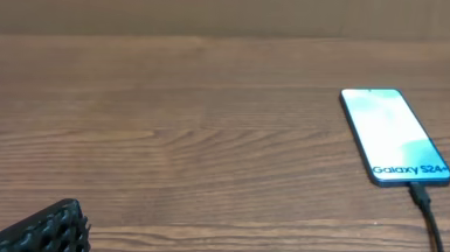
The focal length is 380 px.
the phone seen at column 402, row 156 along-axis offset from fingertips - 22.7 centimeters
the phone seen at column 402, row 156 side-to-side offset relative to the gripper - right 12.5 centimeters
